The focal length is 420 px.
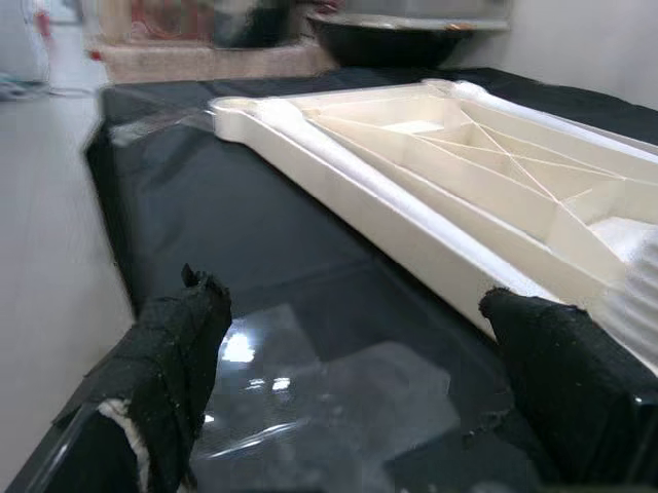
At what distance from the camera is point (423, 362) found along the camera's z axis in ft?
0.71

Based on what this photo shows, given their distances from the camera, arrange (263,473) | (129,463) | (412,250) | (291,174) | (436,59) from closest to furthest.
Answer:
(129,463)
(263,473)
(412,250)
(291,174)
(436,59)

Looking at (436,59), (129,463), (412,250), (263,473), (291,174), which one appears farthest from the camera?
(436,59)

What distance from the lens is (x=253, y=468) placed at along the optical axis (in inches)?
6.61

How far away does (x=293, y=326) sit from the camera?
0.23m

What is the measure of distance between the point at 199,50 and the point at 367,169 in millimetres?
782

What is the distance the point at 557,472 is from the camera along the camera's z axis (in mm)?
75

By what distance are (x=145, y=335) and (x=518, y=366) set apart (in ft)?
0.24

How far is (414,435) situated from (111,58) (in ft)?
3.14

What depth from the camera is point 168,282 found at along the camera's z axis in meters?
0.26

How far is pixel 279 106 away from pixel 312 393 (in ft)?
1.02

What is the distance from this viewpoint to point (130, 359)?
2.59 inches

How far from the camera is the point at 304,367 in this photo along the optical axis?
0.693 feet

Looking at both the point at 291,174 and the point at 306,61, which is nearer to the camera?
the point at 291,174

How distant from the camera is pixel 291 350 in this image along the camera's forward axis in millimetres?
219

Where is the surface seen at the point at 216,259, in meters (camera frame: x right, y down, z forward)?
(-0.079, 0.007, 0.282)

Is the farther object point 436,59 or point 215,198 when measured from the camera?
point 436,59

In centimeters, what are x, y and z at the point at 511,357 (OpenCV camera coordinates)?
(3.9, 2.4, 9.3)

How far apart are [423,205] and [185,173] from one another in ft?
0.75

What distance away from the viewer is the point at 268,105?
0.43 metres

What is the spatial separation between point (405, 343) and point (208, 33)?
93.1 centimetres

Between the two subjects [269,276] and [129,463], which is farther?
[269,276]

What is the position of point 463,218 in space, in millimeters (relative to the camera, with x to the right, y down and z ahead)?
(88, -21, 287)
